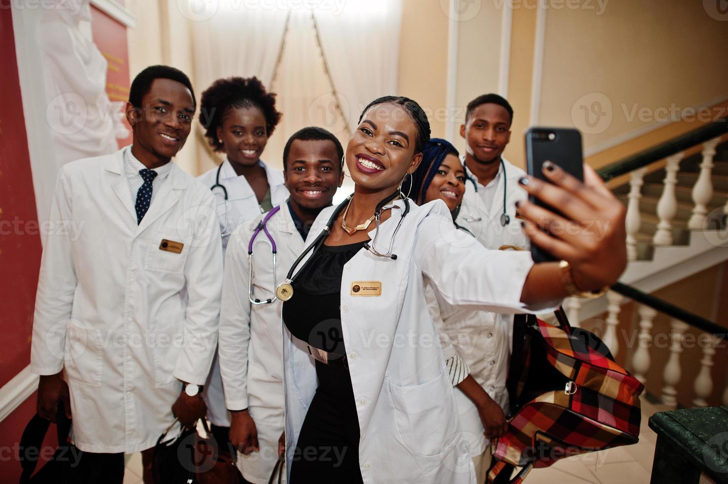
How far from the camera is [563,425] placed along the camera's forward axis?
3.98 feet

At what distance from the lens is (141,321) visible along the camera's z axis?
1363mm

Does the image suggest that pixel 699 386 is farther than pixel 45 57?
Yes

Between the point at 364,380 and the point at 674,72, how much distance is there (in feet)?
16.4

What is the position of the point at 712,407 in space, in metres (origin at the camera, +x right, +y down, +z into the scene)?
(0.82, 0.39, 0.98)

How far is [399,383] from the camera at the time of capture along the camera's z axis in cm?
105

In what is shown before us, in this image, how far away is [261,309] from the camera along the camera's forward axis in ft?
4.41

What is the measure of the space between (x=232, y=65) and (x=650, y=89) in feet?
13.8

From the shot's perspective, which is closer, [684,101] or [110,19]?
[110,19]

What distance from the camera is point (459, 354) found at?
4.47 feet

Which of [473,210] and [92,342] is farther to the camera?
[473,210]

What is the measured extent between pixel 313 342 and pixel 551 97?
13.1ft

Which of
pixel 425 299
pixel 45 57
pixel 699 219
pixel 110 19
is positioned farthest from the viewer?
pixel 699 219

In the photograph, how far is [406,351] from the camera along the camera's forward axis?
1034mm

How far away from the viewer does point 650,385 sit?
4.14m

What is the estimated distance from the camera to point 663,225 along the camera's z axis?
10.3 feet

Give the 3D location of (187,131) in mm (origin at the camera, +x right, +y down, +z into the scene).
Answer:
(-646, -406, 1522)

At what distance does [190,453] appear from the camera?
1396 millimetres

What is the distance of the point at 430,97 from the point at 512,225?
7.95 feet

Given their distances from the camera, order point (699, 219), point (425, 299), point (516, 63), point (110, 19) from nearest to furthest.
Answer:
point (425, 299)
point (110, 19)
point (699, 219)
point (516, 63)

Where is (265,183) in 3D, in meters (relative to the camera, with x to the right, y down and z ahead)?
(-0.51, -0.30, 2.17)

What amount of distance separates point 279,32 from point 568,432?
13.2 ft

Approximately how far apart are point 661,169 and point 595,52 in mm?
1381
